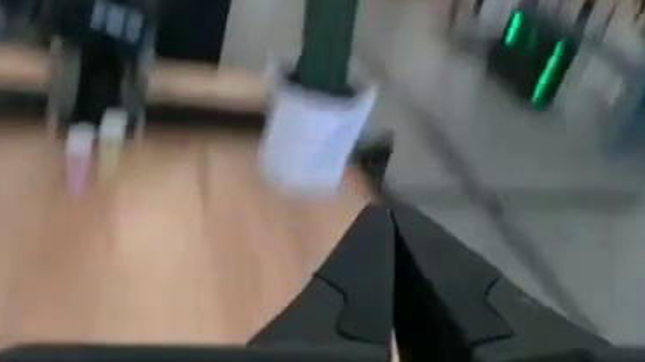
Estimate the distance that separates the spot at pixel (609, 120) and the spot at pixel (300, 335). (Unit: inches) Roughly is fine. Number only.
171
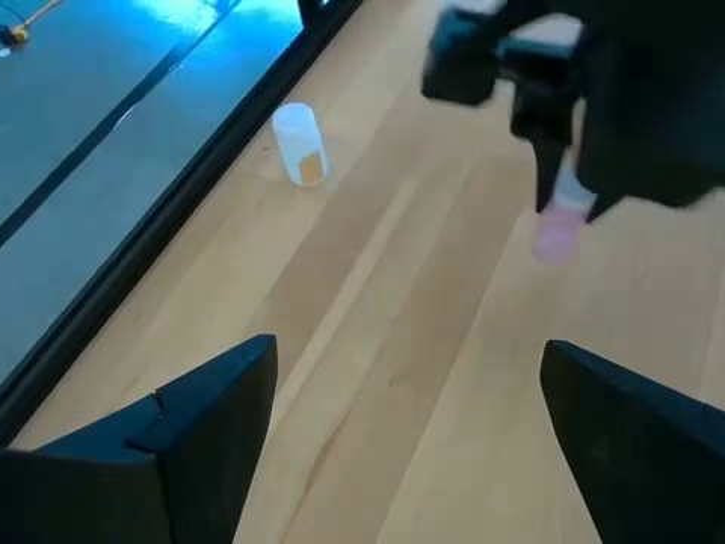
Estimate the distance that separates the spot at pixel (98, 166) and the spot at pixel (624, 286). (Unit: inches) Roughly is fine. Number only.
72
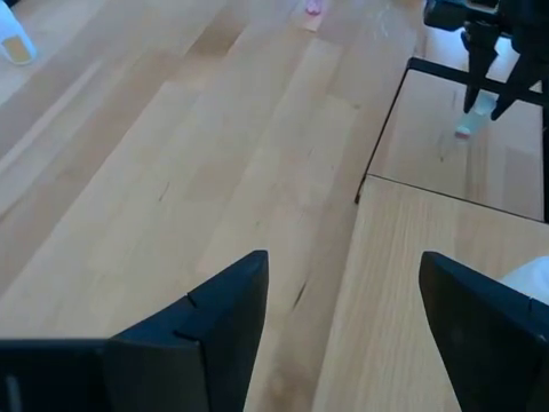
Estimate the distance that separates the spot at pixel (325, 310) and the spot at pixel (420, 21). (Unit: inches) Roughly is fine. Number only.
19
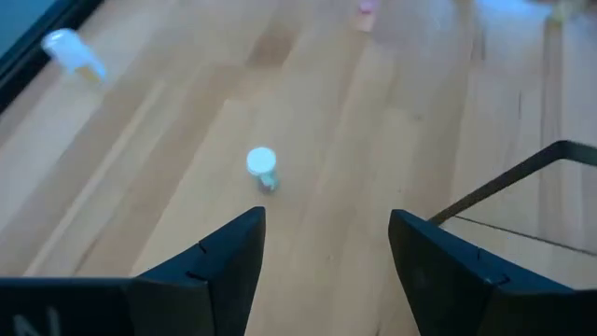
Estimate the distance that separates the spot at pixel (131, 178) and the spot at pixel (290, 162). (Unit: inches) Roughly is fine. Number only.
7
